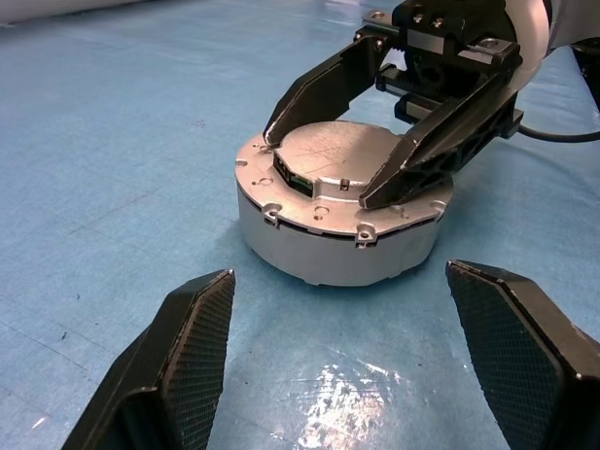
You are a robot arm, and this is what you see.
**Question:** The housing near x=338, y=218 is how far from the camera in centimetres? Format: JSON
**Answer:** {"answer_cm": 13.1}

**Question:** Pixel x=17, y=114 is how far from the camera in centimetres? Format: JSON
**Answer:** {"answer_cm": 25.1}

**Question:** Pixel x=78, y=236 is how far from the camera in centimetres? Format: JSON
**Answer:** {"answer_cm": 16.6}

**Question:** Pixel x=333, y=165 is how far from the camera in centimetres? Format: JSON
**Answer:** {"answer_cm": 14.5}

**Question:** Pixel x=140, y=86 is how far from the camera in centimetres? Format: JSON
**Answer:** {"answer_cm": 29.3}

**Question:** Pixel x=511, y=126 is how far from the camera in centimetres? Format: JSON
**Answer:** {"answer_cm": 16.5}

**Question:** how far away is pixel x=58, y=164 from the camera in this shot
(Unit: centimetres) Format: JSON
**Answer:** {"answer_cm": 20.8}

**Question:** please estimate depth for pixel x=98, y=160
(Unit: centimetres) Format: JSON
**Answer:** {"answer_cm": 21.3}

